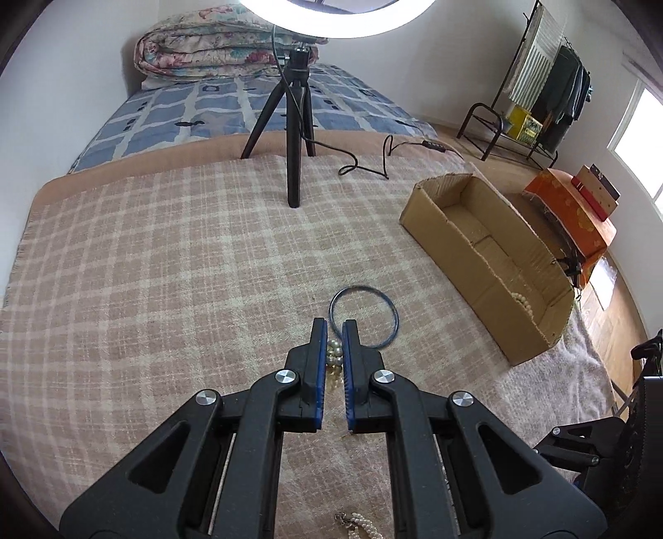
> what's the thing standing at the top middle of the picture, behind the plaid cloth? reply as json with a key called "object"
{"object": "ring light on a black tripod"}
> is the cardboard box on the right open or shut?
the cardboard box is open.
> distance from camera to the surface at (x=376, y=399)? Report lengths in centimetres. Leave out the unit.
7.3
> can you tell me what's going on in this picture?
a two-fingered gripper is holding a string of pearl-like beads by a dark ring over a plaid-covered surface, with an open cardboard box, a ring light on a tripod and a clothes rack in the room around it.
> the plaid blanket located at (x=145, y=270) vs the black tripod located at (x=295, y=137), which is further away
black tripod
